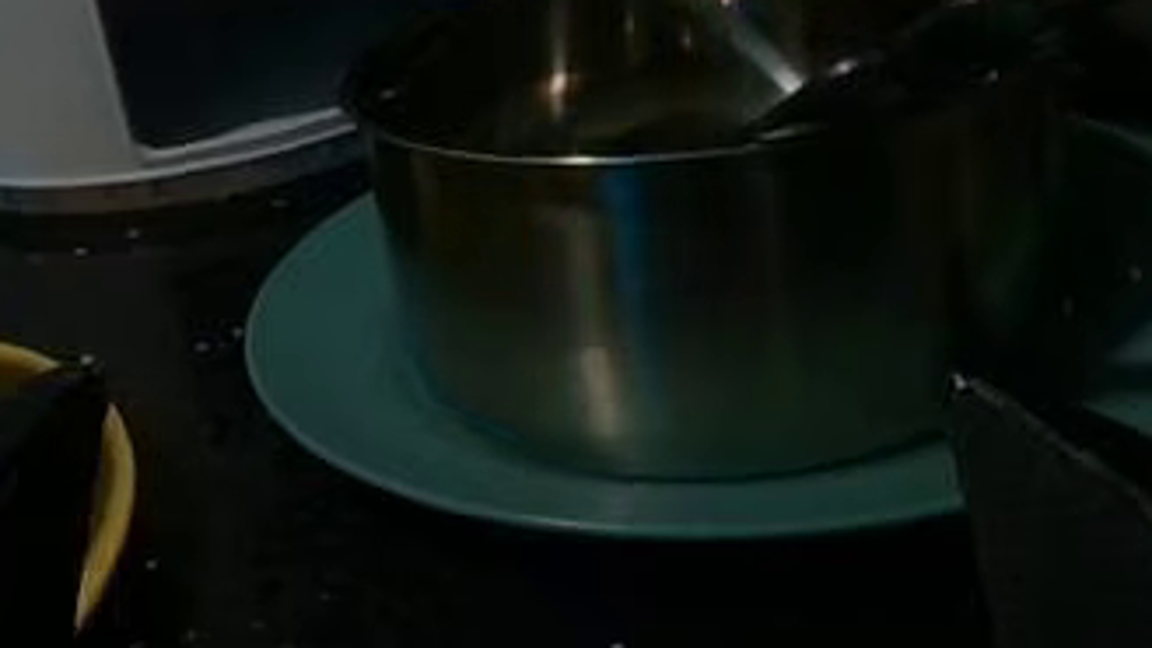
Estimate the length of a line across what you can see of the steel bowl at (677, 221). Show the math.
Physical size ≈ 13.2 cm
Edge pixels: (397, 292), (1059, 126)
Size in the image = sqrt((1059 - 397)^2 + (292 - 126)^2) = 682 px
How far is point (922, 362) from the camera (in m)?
0.251
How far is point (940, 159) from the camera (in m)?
0.238
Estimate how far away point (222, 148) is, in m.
0.463
